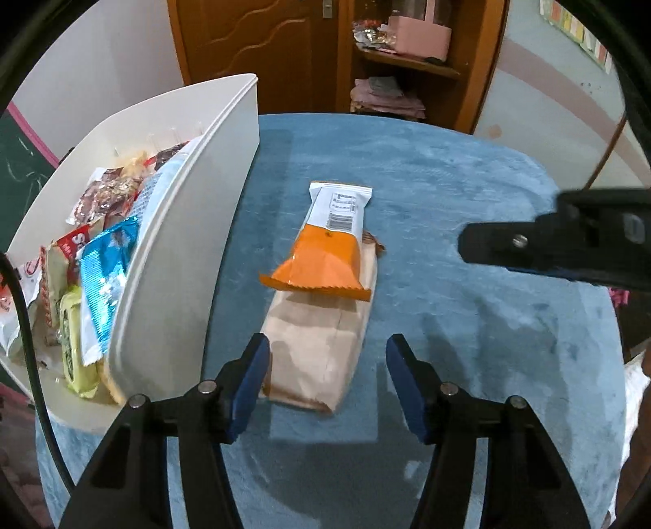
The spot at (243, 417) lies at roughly 72 millimetres from the camera.
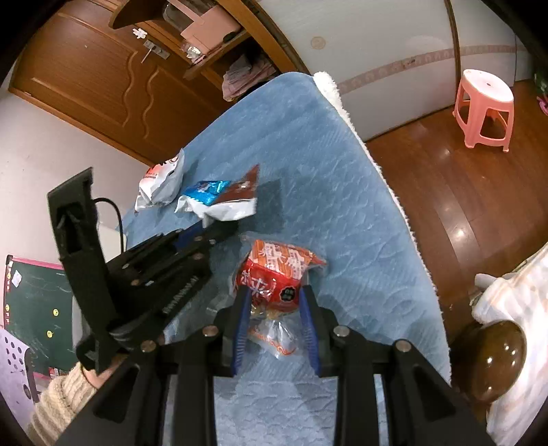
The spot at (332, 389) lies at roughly 110 millimetres from the camera.
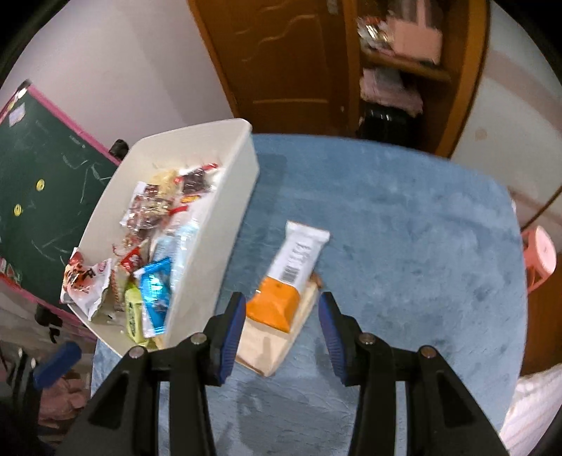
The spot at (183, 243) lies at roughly 188 millimetres from the camera.
